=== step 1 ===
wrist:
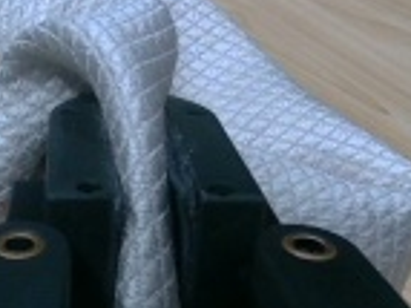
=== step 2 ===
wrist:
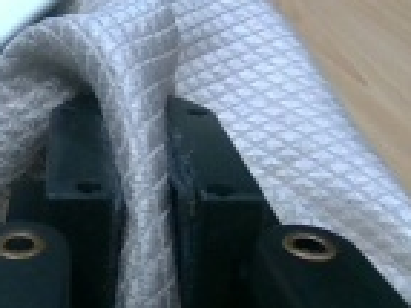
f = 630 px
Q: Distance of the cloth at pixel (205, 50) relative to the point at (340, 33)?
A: 34.8 cm.
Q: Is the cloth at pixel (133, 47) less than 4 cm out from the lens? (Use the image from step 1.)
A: No.
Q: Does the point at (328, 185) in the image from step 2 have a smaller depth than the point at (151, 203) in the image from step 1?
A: No.
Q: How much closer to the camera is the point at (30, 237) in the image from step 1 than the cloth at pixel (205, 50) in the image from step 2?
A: 6.9 cm.
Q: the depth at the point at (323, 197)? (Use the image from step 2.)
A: 12.2 cm.
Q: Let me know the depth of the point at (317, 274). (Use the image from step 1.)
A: 6.9 cm.
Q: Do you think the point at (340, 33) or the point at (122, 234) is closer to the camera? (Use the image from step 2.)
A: The point at (122, 234).
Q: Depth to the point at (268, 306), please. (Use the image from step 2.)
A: 7.0 cm.
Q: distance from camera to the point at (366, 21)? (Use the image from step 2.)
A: 48.3 cm.
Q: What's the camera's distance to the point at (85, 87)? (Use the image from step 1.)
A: 9.9 cm.
